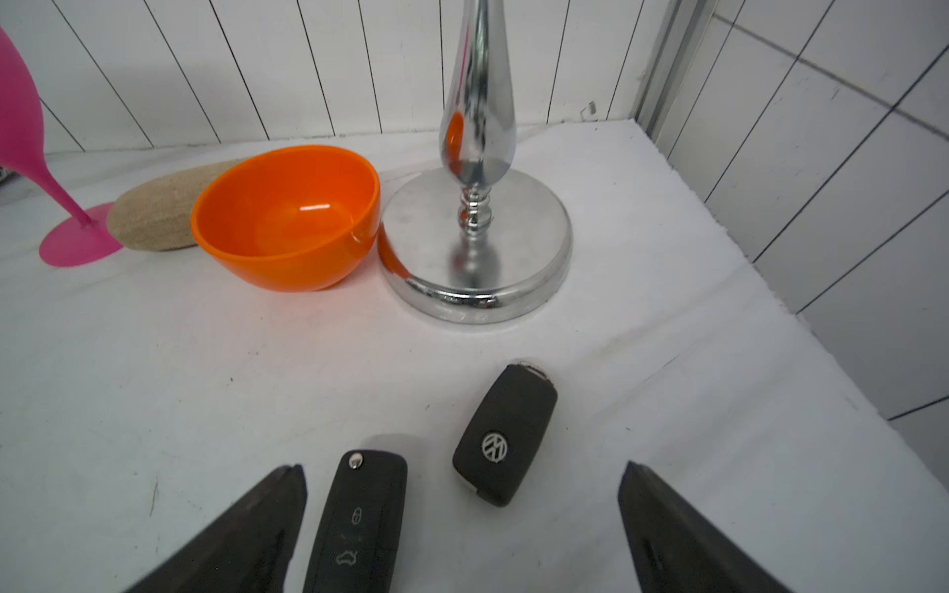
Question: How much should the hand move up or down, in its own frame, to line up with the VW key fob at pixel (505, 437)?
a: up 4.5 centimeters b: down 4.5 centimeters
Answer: b

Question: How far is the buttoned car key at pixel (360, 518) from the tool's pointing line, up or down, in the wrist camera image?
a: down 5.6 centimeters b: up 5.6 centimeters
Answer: a

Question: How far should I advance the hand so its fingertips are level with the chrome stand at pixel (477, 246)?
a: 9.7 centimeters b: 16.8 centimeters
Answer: b

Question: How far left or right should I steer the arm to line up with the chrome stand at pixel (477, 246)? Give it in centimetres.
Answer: right 0.9 centimeters

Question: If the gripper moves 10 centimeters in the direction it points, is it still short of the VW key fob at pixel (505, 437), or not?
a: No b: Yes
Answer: a

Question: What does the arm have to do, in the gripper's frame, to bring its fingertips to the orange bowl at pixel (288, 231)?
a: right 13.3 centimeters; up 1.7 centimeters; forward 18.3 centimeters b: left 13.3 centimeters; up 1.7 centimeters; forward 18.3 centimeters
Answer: b

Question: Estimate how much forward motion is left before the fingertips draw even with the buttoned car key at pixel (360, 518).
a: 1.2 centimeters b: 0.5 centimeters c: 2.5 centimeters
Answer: c

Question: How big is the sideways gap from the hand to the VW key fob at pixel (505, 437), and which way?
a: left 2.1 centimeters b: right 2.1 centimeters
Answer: b

